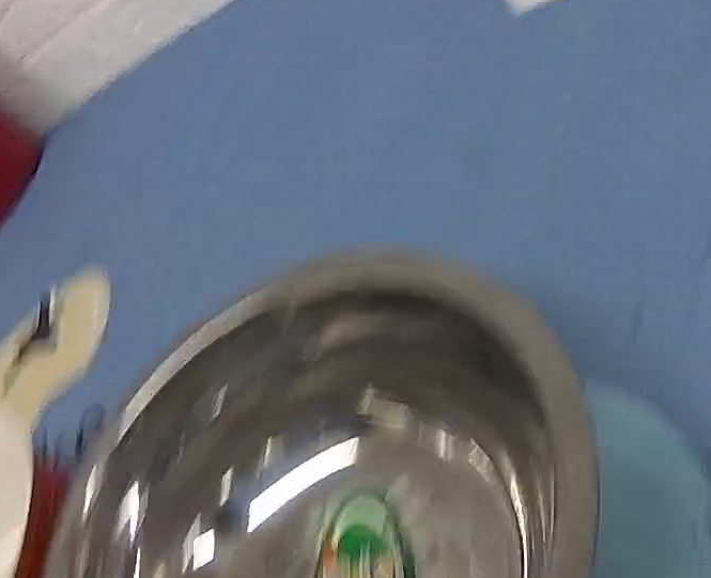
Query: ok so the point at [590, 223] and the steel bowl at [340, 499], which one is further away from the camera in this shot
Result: The point at [590, 223].
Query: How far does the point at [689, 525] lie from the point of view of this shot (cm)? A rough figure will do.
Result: Approximately 16 cm.
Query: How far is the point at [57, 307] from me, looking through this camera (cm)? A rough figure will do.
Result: Approximately 39 cm.
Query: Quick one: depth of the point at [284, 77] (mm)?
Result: Approximately 400 mm.
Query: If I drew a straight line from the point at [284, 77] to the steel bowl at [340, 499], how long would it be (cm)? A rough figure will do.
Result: Approximately 30 cm.
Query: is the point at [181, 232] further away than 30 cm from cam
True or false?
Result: True.
